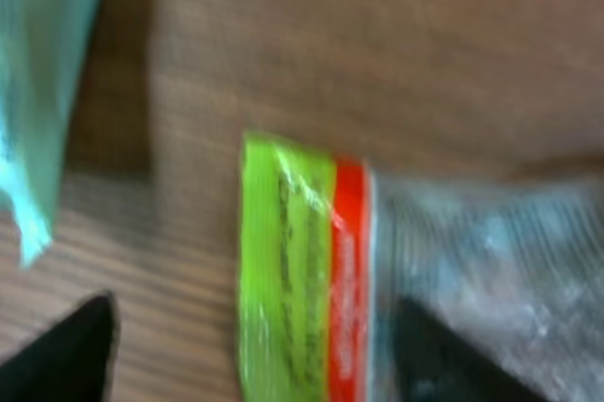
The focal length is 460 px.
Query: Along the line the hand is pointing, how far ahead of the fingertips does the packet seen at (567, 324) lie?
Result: 1.2 centimetres
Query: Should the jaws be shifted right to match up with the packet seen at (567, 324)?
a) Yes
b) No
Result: a) Yes
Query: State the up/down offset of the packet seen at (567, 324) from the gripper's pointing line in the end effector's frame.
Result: 1.4 centimetres down
